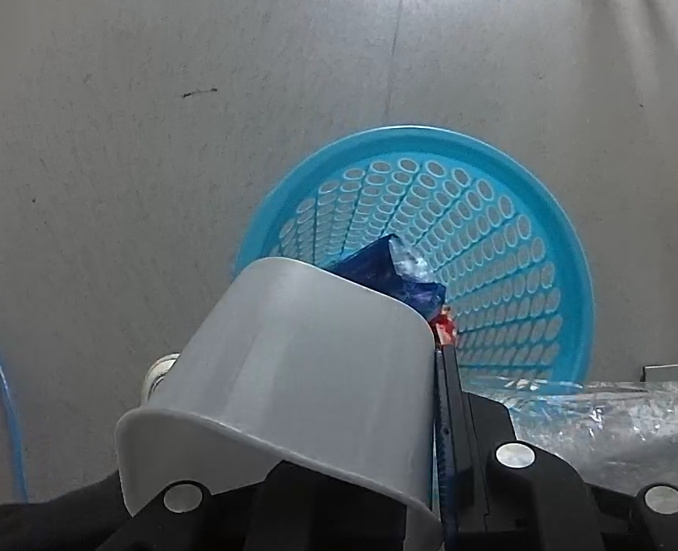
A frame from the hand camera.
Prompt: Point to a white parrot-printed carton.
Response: No white parrot-printed carton in view.

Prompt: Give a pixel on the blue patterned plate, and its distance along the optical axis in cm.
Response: Not found.

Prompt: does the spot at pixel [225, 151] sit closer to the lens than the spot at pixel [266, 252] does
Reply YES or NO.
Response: NO.

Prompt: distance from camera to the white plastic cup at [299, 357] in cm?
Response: Roughly 9.0 cm.

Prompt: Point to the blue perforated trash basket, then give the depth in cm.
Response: [494, 232], 41.4 cm

